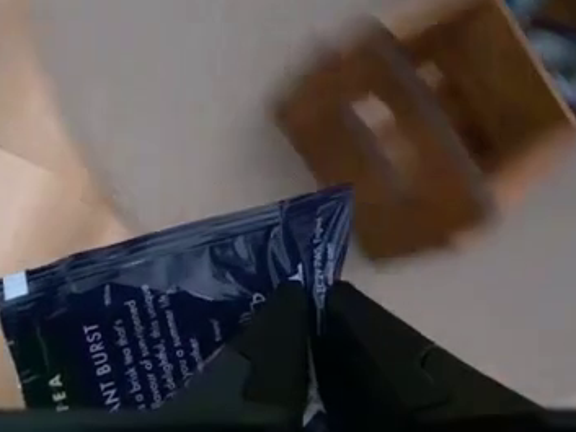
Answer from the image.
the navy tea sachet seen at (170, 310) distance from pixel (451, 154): 9.5 centimetres.
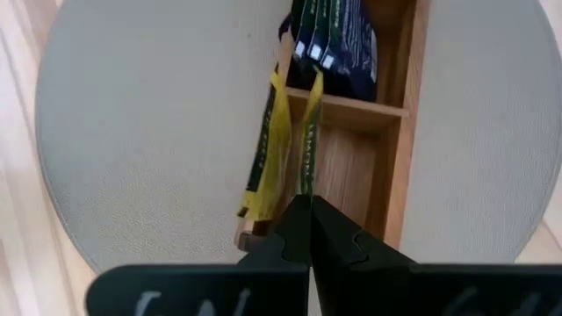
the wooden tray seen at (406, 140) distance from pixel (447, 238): 8.2 centimetres.
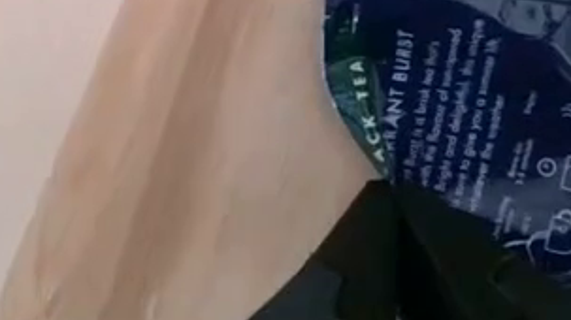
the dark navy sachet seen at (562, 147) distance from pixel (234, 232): 5.7 centimetres.
